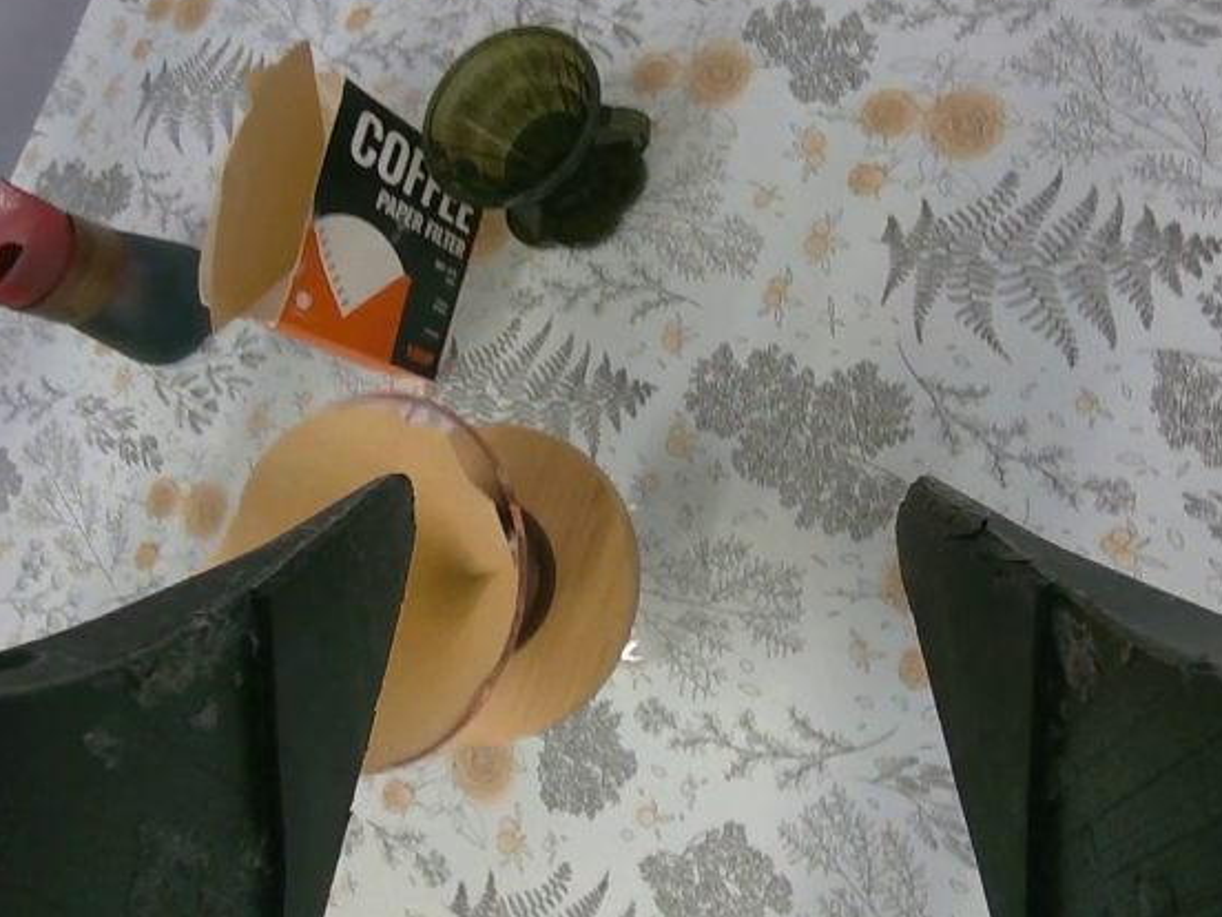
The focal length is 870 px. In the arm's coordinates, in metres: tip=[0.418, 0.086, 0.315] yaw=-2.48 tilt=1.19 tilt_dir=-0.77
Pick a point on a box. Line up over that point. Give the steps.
Box: pixel (337, 246)
Spot straight below the gripper: (855, 591)
Error right in the picture ≈ -0.241 m
Error up in the picture ≈ 0.175 m
Picture right, in the arm's axes = (cos(yaw), sin(yaw)) = (cos(-2.48), sin(-2.48)) = (-0.789, -0.614)
Picture up, in the arm's axes = (-sin(yaw), cos(yaw)) = (0.614, -0.789)
Move = error right × picture right + error up × picture up = -0.241 × (-0.789, -0.614) + 0.175 × (0.614, -0.789) = (0.298, 0.010) m
Target = tip + move = (0.418, 0.086) + (0.298, 0.010) = (0.716, 0.096) m
Distance to move = √(0.298² + 0.010²) = 0.298 m
Lined up already (within 0.02 m)? 0.298 ≥ 0.02, so no
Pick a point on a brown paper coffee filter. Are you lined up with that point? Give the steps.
Brown paper coffee filter: pixel (463, 590)
Spot straight below the gripper: (855, 591)
Error right in the picture ≈ -0.125 m
Error up in the picture ≈ -0.004 m
Picture right, in the arm's axes = (cos(yaw), sin(yaw)) = (cos(-2.48), sin(-2.48)) = (-0.789, -0.614)
Picture up, in the arm's axes = (-sin(yaw), cos(yaw)) = (0.614, -0.789)
Move = error right × picture right + error up × picture up = -0.125 × (-0.789, -0.614) + (-0.004) × (0.614, -0.789) = (0.096, 0.080) m
Target = tip + move = (0.418, 0.086) + (0.096, 0.080) = (0.514, 0.166) m
Distance to move = √(0.096² + 0.080²) = 0.125 m
Lined up (within 0.02 m)? 0.125 ≥ 0.02, so no
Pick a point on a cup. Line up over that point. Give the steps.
Cup: pixel (523, 138)
Spot straight below the gripper: (855, 591)
Error right in the picture ≈ -0.172 m
Error up in the picture ≈ 0.264 m
Picture right, in the arm's axes = (cos(yaw), sin(yaw)) = (cos(-2.48), sin(-2.48)) = (-0.789, -0.614)
Picture up, in the arm's axes = (-sin(yaw), cos(yaw)) = (0.614, -0.789)
Move = error right × picture right + error up × picture up = -0.172 × (-0.789, -0.614) + 0.264 × (0.614, -0.789) = (0.298, -0.103) m
Target = tip + move = (0.418, 0.086) + (0.298, -0.103) = (0.716, -0.017) m
Distance to move = √(0.298² + (-0.103)²) = 0.315 m
Lined up already (within 0.02 m)? 0.315 ≥ 0.02, so no
